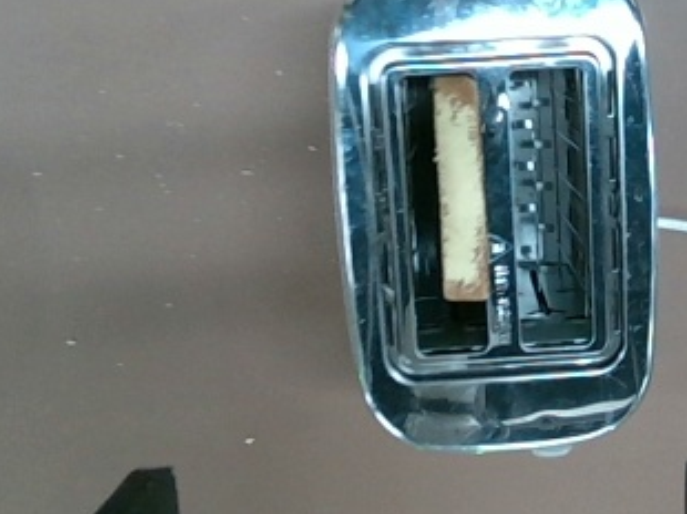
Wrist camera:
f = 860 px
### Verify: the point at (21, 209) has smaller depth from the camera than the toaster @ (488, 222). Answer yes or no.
No.

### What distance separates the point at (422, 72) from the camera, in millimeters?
The camera is 394 mm from the point at (422, 72).

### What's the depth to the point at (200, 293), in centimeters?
62.9 cm from the camera.

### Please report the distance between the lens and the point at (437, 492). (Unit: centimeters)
The camera is 64.5 cm from the point at (437, 492).

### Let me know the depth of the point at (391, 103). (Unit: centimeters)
The camera is 40.2 cm from the point at (391, 103).

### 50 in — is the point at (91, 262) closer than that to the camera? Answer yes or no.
Yes.

